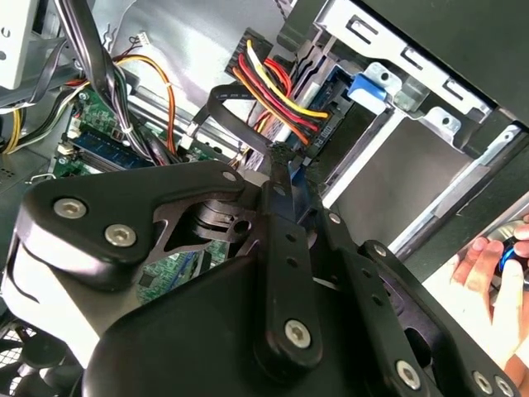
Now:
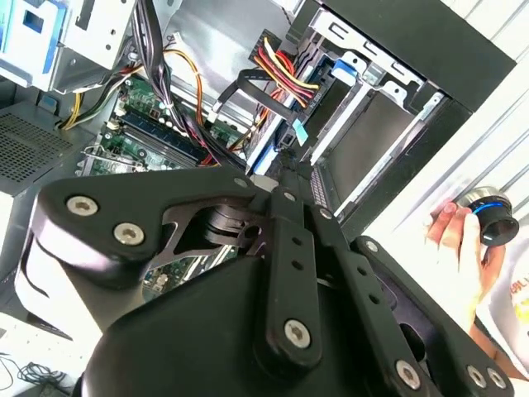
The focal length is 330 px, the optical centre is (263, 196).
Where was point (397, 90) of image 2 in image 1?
[446, 120]
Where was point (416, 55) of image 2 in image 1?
[486, 70]
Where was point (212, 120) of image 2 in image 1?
[187, 145]
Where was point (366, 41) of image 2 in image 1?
[406, 47]
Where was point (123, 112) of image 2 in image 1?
[77, 134]
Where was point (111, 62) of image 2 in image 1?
[11, 76]
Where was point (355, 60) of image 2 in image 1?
[384, 76]
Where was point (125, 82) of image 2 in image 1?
[78, 95]
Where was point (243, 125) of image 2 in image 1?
[229, 147]
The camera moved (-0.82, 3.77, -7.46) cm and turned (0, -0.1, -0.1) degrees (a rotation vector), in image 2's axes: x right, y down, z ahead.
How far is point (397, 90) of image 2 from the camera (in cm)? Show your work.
Match in image 1: (446, 120)
Lens distortion: small
Corrected for the turn = (446, 120) rotated by (0, 0.1, 0.1) degrees = (447, 120)
Disparity in x = 447 − 397 = 50 px
Pixels from centre = 447 − 263 = 184 px
Depth = (focal length × move right − pixels from centre × move ahead) ÷ disparity = (330 × (-0.82) − 184 × (-7.46)) ÷ 50 = (-270.6 − (-1372.64)) ÷ 50 = 1102.04 ÷ 50 = 22.0 cm
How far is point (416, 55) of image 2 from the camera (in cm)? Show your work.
Match in image 1: (486, 70)
Lens distortion: small
Corrected for the turn = (486, 70) rotated by (0, 0.1, 0.1) degrees = (487, 70)
Disparity in x = 487 − 416 = 71 px
Pixels from centre = 487 − 263 = 224 px
Depth = (focal length × move right − pixels from centre × move ahead) ÷ disparity = (330 × (-0.82) − 224 × (-7.46)) ÷ 71 = (-270.6 − (-1671.04)) ÷ 71 = 1400.44 ÷ 71 = 19.7 cm
